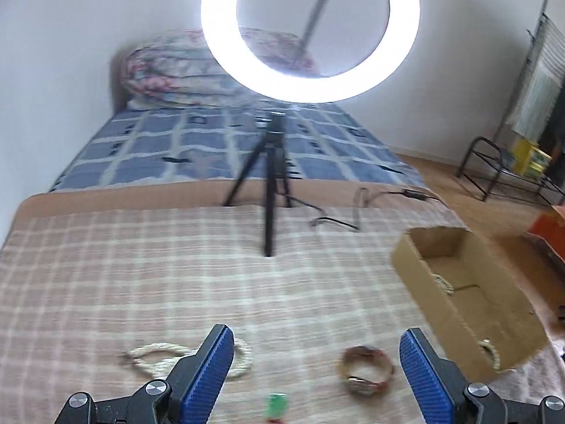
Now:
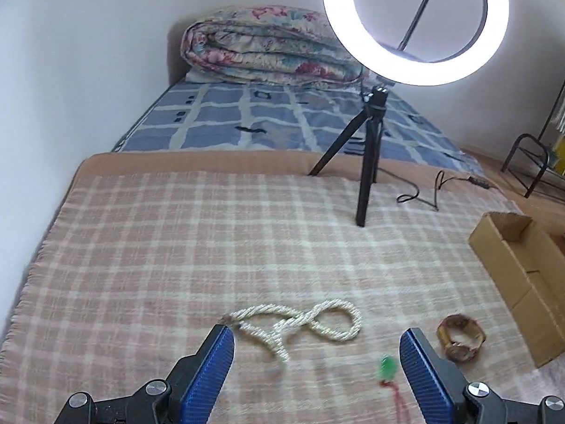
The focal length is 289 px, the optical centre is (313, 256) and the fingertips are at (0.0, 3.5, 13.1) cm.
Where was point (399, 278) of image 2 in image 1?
[300, 309]
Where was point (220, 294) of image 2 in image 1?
[122, 333]
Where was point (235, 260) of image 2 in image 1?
[139, 299]
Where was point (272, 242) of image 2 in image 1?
[173, 280]
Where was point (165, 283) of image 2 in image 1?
[78, 323]
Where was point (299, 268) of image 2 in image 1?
[196, 304]
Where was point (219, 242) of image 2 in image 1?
[127, 282]
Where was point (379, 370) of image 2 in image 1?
[267, 407]
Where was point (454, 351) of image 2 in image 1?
[355, 386]
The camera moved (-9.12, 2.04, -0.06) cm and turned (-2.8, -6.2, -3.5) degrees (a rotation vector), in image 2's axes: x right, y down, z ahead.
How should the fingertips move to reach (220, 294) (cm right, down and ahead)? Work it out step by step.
Match in image 1: (122, 333)
Lens distortion: too large to triangulate
Depth by eye ≈ 29.2 cm
Right of the camera ≈ -9.9 cm
Down from the camera ≈ 4.1 cm
From the fingertips = (right, down, depth) - fingertips = (-9.9, 4.1, 29.2) - (0.0, 3.5, 13.1) = (-9.9, 0.6, 16.1) cm
Between the fingers? no
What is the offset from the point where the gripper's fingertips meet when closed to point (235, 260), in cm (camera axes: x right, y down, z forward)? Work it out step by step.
Match in image 1: (139, 299)
Lens distortion: too large to triangulate
Depth by eye ≈ 32.8 cm
Right of the camera ≈ -9.2 cm
Down from the camera ≈ 0.5 cm
From the fingertips = (right, down, depth) - fingertips = (-9.2, 0.5, 32.8) - (0.0, 3.5, 13.1) = (-9.2, -3.0, 19.7) cm
Between the fingers? no
